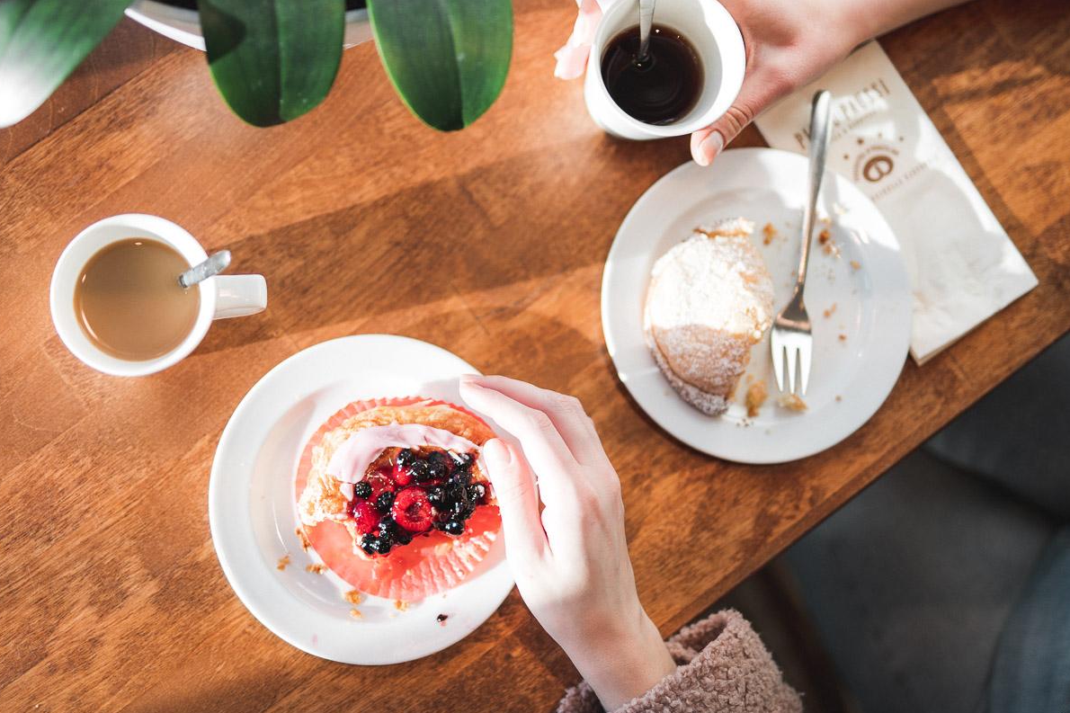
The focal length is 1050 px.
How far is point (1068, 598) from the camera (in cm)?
68.0
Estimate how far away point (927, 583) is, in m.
0.721
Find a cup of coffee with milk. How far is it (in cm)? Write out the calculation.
Pixel: (143, 294)
Edge pixels: (51, 298), (267, 289)
Span in pixels = sqrt((267 - 51)**2 + (298 - 289)**2) = 216 px
Actual span ~ 11.0 cm
Depth = focal length * actual span / span in pixels = 1050 * 11.0 / 216 = 53.5 cm
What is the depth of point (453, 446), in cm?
53.4
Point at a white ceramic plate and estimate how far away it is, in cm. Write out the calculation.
Pixel: (274, 517)
Edge pixels: (306, 348), (355, 663)
Span in pixels = sqrt((355 - 306)**2 + (663 - 348)**2) = 319 px
Actual span ~ 16.8 cm
Depth = focal length * actual span / span in pixels = 1050 * 16.8 / 319 = 55.3 cm
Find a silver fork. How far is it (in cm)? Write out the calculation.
Pixel: (796, 315)
Edge pixels: (789, 390), (824, 91)
Span in pixels = sqrt((824 - 789)**2 + (390 - 91)**2) = 301 px
Actual span ~ 16.6 cm
Depth = focal length * actual span / span in pixels = 1050 * 16.6 / 301 = 57.9 cm
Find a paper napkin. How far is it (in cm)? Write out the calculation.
Pixel: (911, 195)
Edge pixels: (829, 73), (989, 315)
Span in pixels = sqrt((989 - 829)**2 + (315 - 73)**2) = 290 px
Actual span ~ 16.7 cm
Depth = focal length * actual span / span in pixels = 1050 * 16.7 / 290 = 60.5 cm
